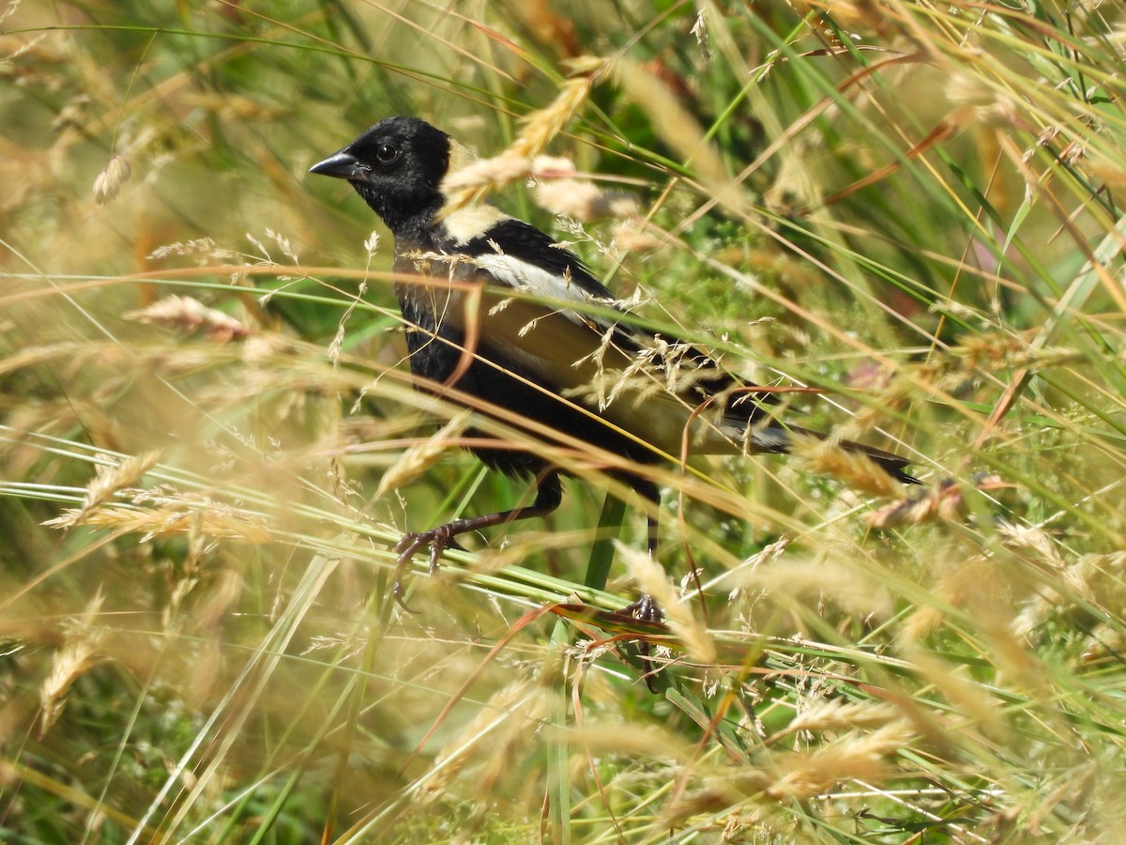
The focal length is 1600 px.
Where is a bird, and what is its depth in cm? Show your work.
Location: (540, 342)
Endpoints: (319, 161), (918, 481)
Span in pixels = sqrt((918 - 319)^2 + (481 - 161)^2) = 679 px
Real span ≈ 16.2 cm
Depth = focal length * real span / span in pixels = 1600 * 16.2 / 679 = 38.2 cm
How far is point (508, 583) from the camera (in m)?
0.31
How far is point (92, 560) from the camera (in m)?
0.36
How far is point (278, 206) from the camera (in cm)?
42.6
